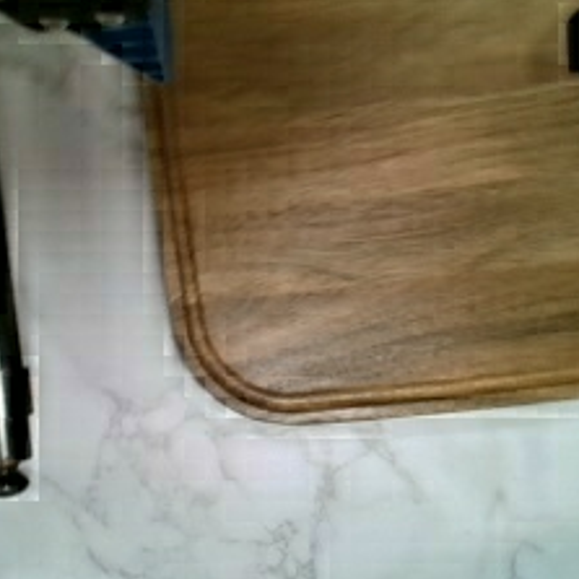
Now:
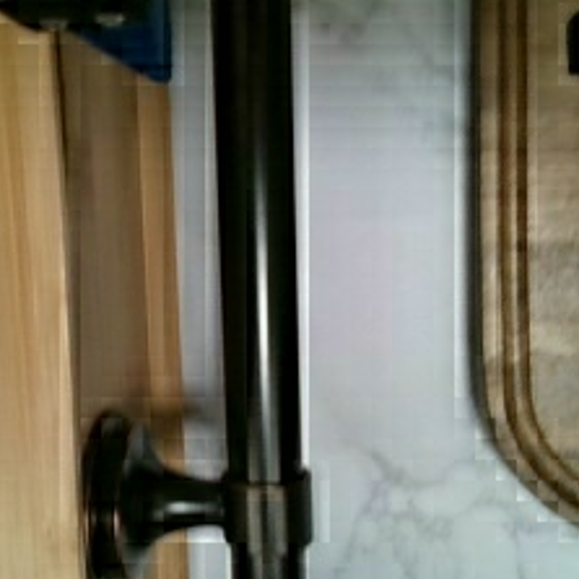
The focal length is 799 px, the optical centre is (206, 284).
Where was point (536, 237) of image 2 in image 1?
[194, 215]
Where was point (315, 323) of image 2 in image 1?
[53, 297]
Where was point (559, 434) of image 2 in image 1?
[227, 351]
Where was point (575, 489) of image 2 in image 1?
[243, 389]
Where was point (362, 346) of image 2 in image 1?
[89, 310]
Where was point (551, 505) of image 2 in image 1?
[224, 400]
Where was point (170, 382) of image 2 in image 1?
out of view
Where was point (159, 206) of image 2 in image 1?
out of view
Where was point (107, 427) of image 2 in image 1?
out of view
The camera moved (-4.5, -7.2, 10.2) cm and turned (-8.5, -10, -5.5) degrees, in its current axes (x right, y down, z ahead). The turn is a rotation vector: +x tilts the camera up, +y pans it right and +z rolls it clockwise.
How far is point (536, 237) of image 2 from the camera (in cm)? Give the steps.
Match in image 1: (194, 215)
Lens distortion: small
With the camera's turn undone = (194, 215) rotated by (8.5, 10, 5.5) degrees = (349, 97)
Disparity in x = 349 − 536 = -187 px
Pixels from centre = 349 − 206 = 143 px
Depth = (focal length × move right − pixels from centre × move ahead) / disparity = (799 × (-4.5) − 143 × 10.2) / (-187) = (-3595.5 − 1458.6) / (-187) = -5054.1 / (-187) = 27.0 cm
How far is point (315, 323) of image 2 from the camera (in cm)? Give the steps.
Match in image 1: (53, 297)
Lens distortion: small
With the camera's turn undone = (53, 297) rotated by (8.5, 10, 5.5) degrees = (199, 171)
Disparity in y = 171 − 323 = -152 px
Pixels from centre = 171 − 284 = -113 px
Depth = (focal length × move down − pixels from centre × move ahead) / disparity = (799 × (-7.2) − (-113) × 10.2) / (-152) = (-5752.8 − (-1152.6)) / (-152) = -4600.2 / (-152) = 30.3 cm
